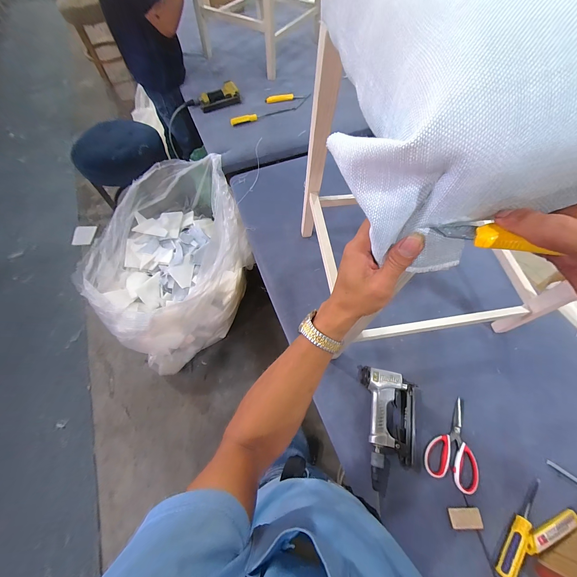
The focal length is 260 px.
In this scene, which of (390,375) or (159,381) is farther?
(159,381)

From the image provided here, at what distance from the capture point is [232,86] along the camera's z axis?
121.3 cm

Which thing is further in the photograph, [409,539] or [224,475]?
[409,539]

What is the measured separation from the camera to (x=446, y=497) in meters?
0.563

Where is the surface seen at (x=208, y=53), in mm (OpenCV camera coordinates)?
(-440, -1283, 1414)

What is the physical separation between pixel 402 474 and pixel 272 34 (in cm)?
176.1

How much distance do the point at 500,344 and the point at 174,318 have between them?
1192 millimetres

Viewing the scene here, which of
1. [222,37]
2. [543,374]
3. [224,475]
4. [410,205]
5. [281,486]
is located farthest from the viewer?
[222,37]

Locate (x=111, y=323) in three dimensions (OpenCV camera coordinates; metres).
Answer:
(-0.769, 0.155, 1.110)

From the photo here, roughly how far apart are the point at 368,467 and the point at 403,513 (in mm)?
111

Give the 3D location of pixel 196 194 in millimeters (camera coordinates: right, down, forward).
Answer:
(-488, -493, 1362)

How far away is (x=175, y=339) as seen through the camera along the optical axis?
48.05 inches

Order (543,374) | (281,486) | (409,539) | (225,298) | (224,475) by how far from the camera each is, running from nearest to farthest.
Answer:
1. (224,475)
2. (281,486)
3. (409,539)
4. (543,374)
5. (225,298)

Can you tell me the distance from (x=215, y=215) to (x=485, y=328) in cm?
103.1

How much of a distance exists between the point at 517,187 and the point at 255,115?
1.199 metres

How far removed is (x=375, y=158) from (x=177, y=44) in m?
1.619

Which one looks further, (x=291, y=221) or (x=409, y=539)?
(x=291, y=221)

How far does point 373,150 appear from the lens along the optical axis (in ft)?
0.639

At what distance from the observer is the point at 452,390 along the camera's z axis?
0.662 meters

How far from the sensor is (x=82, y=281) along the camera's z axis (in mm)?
1265

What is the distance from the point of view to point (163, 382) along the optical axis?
1402mm

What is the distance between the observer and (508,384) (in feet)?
2.221

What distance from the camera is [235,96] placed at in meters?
1.215
